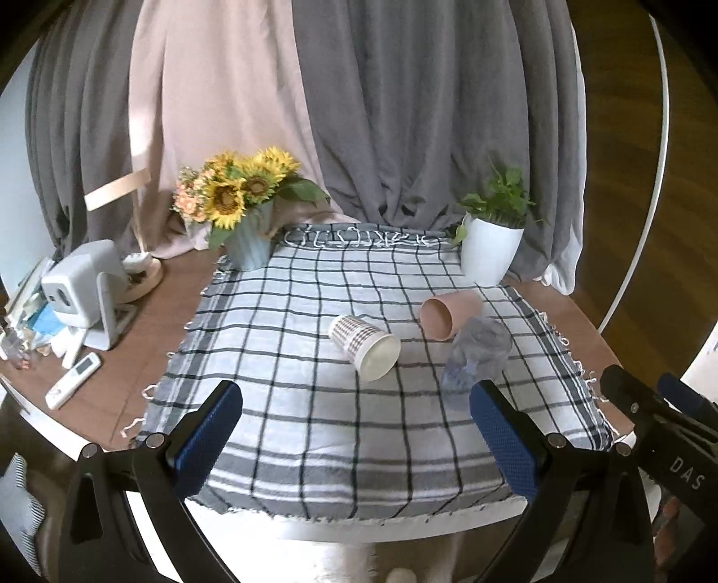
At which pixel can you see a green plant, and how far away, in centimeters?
(492, 254), 54.1 centimeters

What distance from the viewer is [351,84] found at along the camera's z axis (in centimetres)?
45.5

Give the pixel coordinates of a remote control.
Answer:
(74, 380)

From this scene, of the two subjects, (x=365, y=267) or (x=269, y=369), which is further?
(x=365, y=267)

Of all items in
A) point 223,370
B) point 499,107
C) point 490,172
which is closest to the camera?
point 223,370

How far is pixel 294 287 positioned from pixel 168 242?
49.2cm

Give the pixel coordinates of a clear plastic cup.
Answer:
(477, 355)

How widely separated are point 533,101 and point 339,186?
55.7 cm

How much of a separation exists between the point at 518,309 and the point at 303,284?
0.47m

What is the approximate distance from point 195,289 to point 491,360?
59.9 cm

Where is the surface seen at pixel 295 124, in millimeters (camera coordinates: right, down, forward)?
(-143, -436, 553)

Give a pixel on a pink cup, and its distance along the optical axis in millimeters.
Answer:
(449, 316), 452 millimeters

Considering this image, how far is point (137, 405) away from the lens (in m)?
0.31

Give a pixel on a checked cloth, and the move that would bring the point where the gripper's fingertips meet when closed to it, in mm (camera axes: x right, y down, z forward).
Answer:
(314, 404), offset (-53, 97, 218)

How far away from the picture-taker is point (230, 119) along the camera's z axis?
502 mm

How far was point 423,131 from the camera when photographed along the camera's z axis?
0.52 metres

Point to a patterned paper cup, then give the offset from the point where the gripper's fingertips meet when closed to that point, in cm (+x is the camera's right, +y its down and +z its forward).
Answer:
(365, 345), offset (1.3, 1.8, 22.4)

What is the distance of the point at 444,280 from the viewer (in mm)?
603

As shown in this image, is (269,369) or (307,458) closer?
(307,458)

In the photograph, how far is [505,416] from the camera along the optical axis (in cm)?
7.9

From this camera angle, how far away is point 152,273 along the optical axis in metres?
0.56

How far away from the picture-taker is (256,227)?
21.66 inches

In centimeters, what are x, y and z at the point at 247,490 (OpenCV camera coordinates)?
(-12.3, 21.2, 24.6)
